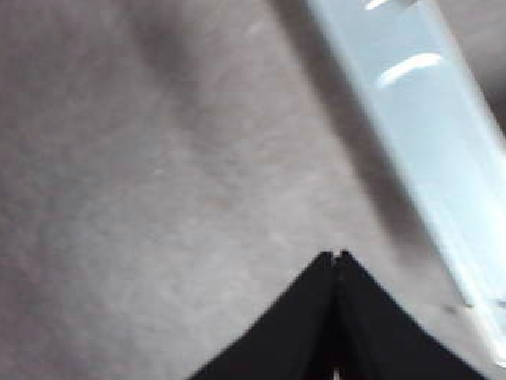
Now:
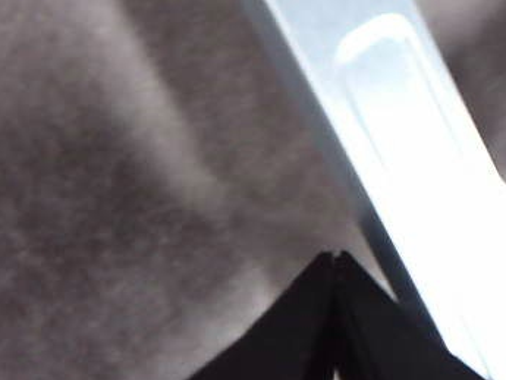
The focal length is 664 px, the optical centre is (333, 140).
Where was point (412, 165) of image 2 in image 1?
[427, 140]
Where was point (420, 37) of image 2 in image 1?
[442, 64]
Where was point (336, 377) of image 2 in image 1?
on the gripper
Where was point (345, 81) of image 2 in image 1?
[382, 91]
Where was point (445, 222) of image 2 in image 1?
[449, 176]
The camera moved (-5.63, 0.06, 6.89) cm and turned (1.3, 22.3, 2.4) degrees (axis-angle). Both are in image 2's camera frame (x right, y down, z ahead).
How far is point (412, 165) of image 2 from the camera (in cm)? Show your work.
In image 1: (427, 140)
Lens distortion: small
Corrected for the turn = (427, 140) rotated by (-1.3, -22.3, -2.4) degrees = (165, 157)
Shift in x = 165 − 412 = -247 px
Pixels from centre = 165 − 333 = -168 px
Depth = (focal length × move right − pixels from centre × move ahead) ÷ shift = (664 × (-5.63) − (-168) × 6.89) ÷ (-247) = (-3738.32 − (-1157.52)) ÷ (-247) = -2580.8 ÷ (-247) = 10.4 cm
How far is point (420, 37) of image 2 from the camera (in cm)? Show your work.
In image 1: (442, 64)
Lens distortion: small
Corrected for the turn = (442, 64) rotated by (-1.3, -22.3, -2.4) degrees = (177, 79)
Shift in x = 177 − 420 = -243 px
Pixels from centre = 177 − 333 = -156 px
Depth = (focal length × move right − pixels from centre × move ahead) ÷ shift = (664 × (-5.63) − (-156) × 6.89) ÷ (-243) = (-3738.32 − (-1074.84)) ÷ (-243) = -2663.48 ÷ (-243) = 11.0 cm
